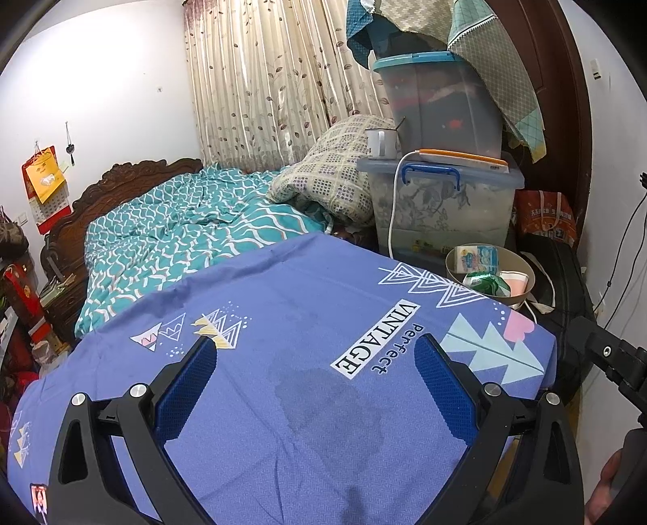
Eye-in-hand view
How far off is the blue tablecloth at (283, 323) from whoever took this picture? 0.401 m
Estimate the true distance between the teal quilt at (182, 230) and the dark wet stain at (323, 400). 1.082 m
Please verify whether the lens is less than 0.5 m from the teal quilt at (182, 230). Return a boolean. False
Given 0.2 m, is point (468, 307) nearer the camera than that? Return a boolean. False
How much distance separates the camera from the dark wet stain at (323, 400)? 0.262 m
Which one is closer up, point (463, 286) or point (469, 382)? Point (469, 382)
